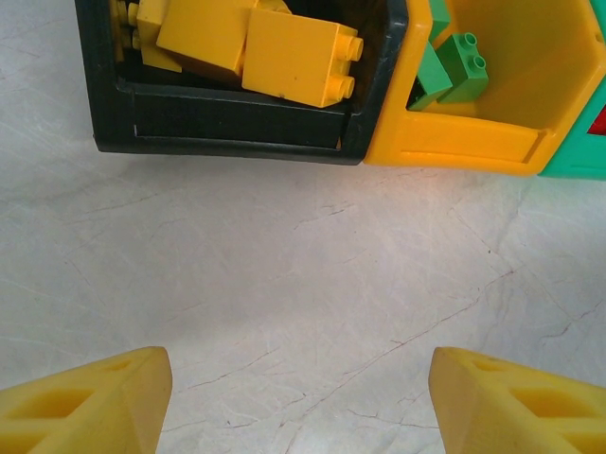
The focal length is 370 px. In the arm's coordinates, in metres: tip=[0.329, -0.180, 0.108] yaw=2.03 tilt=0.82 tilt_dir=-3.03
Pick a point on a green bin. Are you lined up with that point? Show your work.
Green bin: pixel (577, 155)
Where the gripper would land, going straight down: (234, 357)
Gap right in the picture ≈ 0.190 m
Gap up in the picture ≈ 0.111 m
Picture right, in the arm's axes = (cos(yaw), sin(yaw)) = (cos(2.03), sin(2.03)) = (-0.443, 0.896)
Picture up, in the arm's axes = (-sin(yaw), cos(yaw)) = (-0.896, -0.443)
Move = gap right × picture right + gap up × picture up = 0.190 × (-0.443, 0.896) + 0.111 × (-0.896, -0.443) = (-0.184, 0.121) m
Goal = tip + move = (0.329, -0.180) + (-0.184, 0.121) = (0.145, -0.059) m
Length of the move = √((-0.184)² + 0.121²) = 0.220 m
Lined up (within 0.02 m)? 0.220 ≥ 0.02, so no
